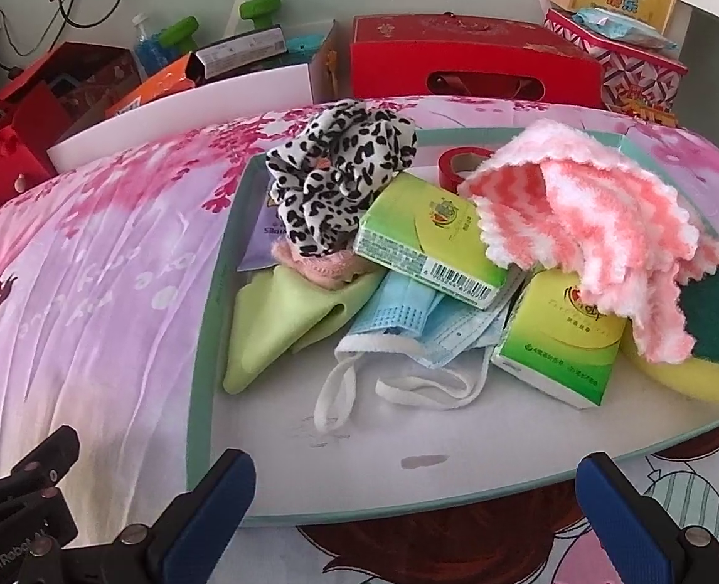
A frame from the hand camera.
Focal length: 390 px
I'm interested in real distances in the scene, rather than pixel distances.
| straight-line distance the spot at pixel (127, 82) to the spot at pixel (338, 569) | 842mm. |
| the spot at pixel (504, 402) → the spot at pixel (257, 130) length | 328mm. |
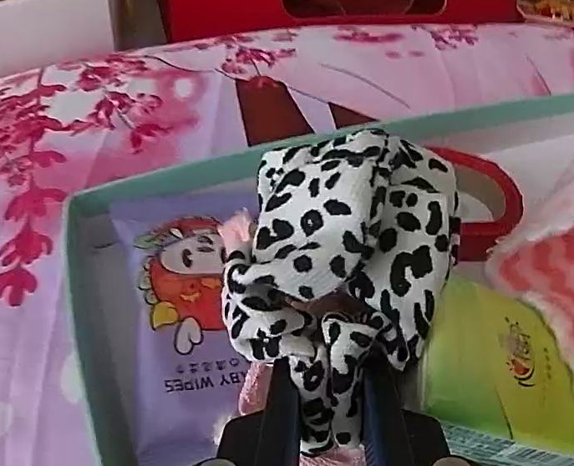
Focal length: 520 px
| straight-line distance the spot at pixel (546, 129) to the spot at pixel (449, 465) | 232mm. |
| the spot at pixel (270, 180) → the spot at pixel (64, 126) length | 178mm. |
